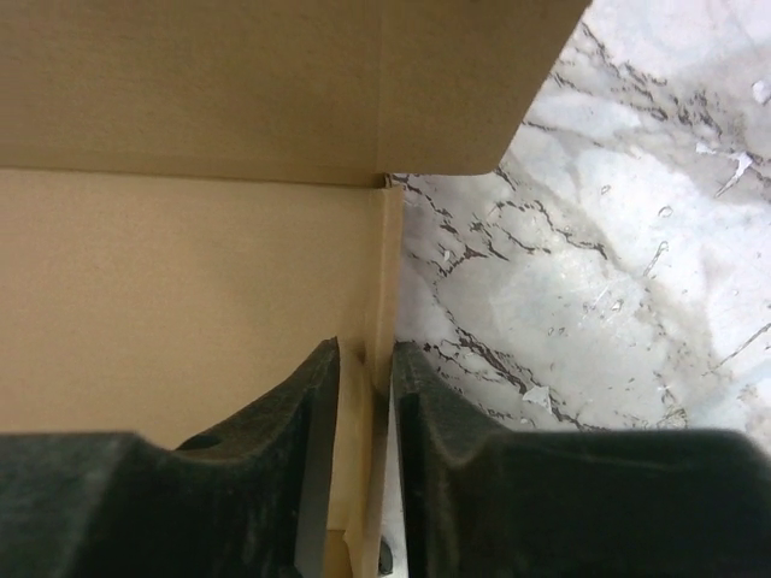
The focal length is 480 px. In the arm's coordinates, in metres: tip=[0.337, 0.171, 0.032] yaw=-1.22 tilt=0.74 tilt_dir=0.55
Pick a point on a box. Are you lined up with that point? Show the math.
Box: pixel (201, 217)
Going straight down, the gripper lands at: (366, 349)
Error right in the picture ≈ -0.054 m
Error up in the picture ≈ 0.041 m
Picture right, in the arm's axes = (cos(yaw), sin(yaw)) = (cos(-1.22), sin(-1.22)) = (0.344, -0.939)
Picture up, in the arm's axes = (-sin(yaw), cos(yaw)) = (0.939, 0.344)
Move = error right · picture right + error up · picture up = -0.054 · (0.344, -0.939) + 0.041 · (0.939, 0.344) = (0.020, 0.065) m
Goal = tip + move = (0.337, 0.171) + (0.020, 0.065) = (0.357, 0.236) m
Distance to move = √(0.020² + 0.065²) = 0.068 m
Lined up (within 0.02 m)? 0.068 ≥ 0.02, so no
